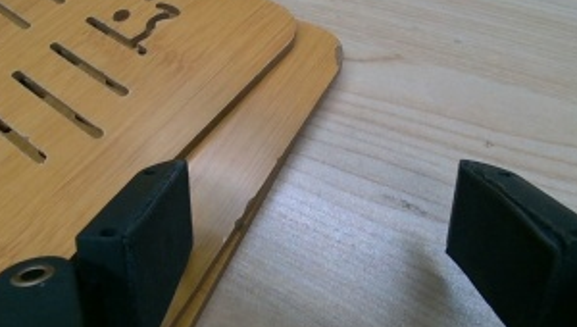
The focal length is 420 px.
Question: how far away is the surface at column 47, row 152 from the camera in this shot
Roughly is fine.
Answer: Estimated at 12 cm.

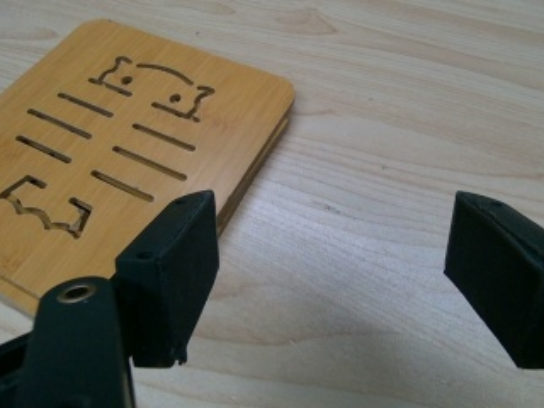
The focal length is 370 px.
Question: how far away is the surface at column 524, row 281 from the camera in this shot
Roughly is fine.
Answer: Estimated at 7 cm.

